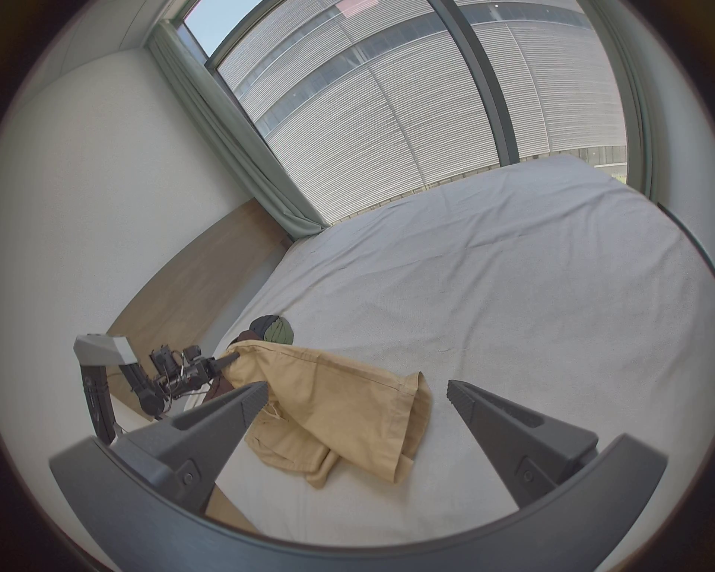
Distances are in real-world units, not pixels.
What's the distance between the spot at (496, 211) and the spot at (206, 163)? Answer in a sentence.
It comes to 68.5in.
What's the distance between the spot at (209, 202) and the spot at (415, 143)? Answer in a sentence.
It comes to 53.7in.
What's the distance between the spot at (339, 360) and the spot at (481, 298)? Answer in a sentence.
It comes to 12.6in.
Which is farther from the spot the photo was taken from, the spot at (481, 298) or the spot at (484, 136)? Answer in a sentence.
It's the spot at (484, 136).
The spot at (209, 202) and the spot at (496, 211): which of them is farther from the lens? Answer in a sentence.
The spot at (209, 202) is more distant.
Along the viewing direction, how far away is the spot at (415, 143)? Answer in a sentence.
The spot at (415, 143) sits about 37.5in away.
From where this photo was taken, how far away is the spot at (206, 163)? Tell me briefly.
About 39.9in.
